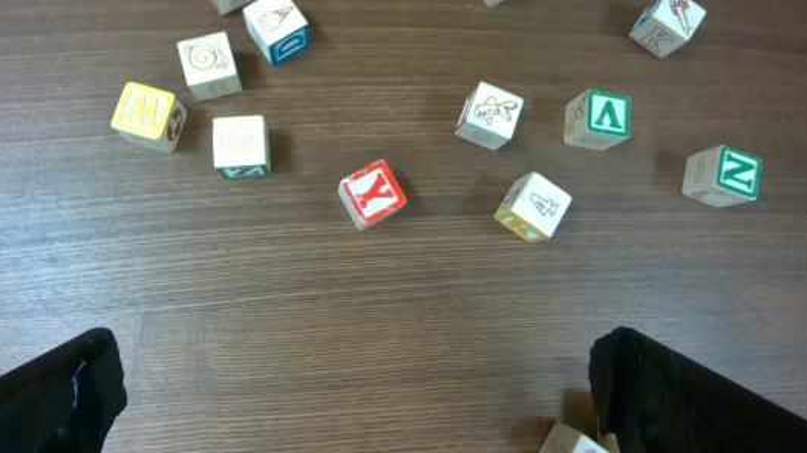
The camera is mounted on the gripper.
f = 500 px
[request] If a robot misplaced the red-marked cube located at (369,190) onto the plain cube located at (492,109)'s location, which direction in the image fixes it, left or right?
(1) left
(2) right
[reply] 1
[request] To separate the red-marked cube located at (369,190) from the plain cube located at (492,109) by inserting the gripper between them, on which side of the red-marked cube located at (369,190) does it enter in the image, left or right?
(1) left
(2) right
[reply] 2
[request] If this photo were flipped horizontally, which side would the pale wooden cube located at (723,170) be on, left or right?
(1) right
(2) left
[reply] 2
